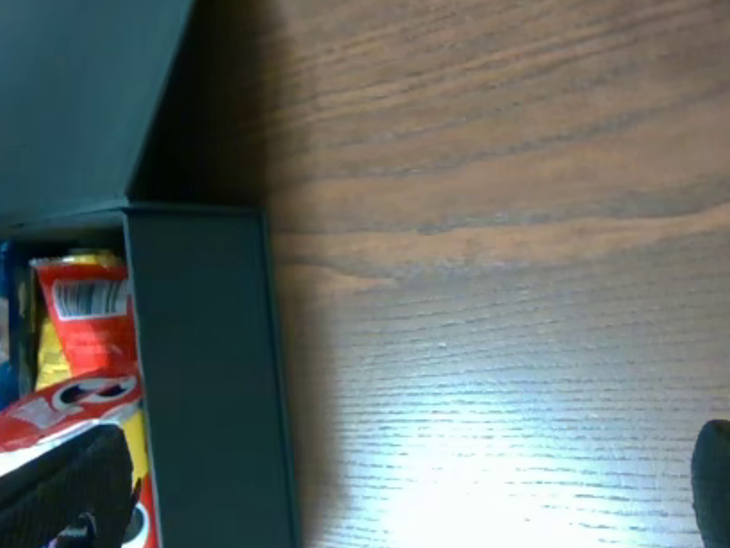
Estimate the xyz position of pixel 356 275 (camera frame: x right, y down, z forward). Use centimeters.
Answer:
(-0.4, 0.1, 26.6)

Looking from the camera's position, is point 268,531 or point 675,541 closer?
point 675,541

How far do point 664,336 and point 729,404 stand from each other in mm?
31

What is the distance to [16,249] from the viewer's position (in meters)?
0.324

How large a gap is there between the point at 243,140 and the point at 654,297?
202mm

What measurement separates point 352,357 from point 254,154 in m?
0.111

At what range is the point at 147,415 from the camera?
22.6 cm

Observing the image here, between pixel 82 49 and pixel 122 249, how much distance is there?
100 millimetres

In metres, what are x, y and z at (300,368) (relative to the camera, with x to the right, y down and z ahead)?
(-0.031, 0.046, 0.286)

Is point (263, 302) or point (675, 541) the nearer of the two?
point (675, 541)

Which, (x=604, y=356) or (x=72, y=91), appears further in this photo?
(x=72, y=91)

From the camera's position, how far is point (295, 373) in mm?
288

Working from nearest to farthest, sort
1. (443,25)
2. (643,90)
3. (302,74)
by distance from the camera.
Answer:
(643,90)
(443,25)
(302,74)

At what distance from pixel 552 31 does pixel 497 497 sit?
19.0 centimetres

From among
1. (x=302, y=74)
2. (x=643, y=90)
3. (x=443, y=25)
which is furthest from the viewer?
(x=302, y=74)

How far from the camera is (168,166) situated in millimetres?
317

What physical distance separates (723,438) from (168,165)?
0.295m

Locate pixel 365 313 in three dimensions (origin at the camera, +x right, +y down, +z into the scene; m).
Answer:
(0.001, 0.018, 0.266)

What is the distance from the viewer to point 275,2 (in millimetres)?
276

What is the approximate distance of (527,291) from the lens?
0.750 feet

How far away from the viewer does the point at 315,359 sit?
0.923 ft

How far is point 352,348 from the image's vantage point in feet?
0.888

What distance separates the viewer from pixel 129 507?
10.2 cm
